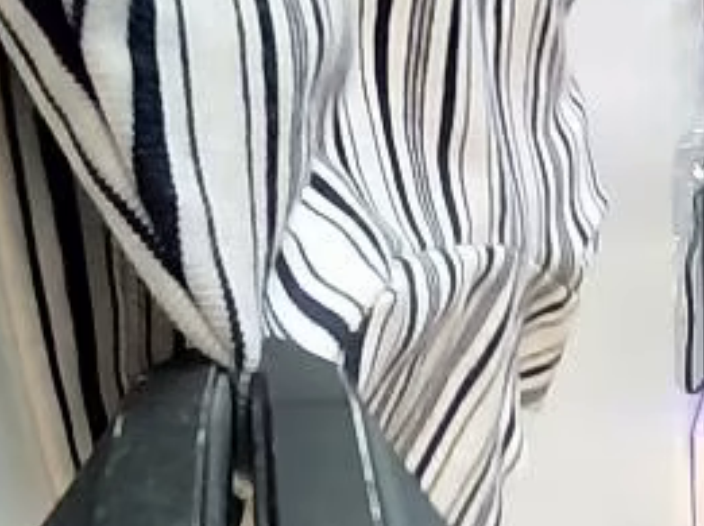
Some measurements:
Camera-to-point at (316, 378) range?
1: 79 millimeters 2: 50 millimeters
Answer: 1
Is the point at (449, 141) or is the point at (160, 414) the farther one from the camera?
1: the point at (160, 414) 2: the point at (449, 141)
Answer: 2
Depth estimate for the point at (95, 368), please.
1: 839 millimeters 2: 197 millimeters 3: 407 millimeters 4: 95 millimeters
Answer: 4
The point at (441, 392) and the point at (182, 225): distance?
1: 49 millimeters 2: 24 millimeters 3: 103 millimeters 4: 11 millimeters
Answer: 3
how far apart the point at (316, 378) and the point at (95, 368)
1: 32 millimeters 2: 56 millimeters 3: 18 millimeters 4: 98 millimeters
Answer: 1
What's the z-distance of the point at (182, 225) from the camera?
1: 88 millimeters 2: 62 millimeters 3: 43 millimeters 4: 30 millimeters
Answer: 1
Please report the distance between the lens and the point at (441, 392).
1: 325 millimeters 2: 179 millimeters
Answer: 2
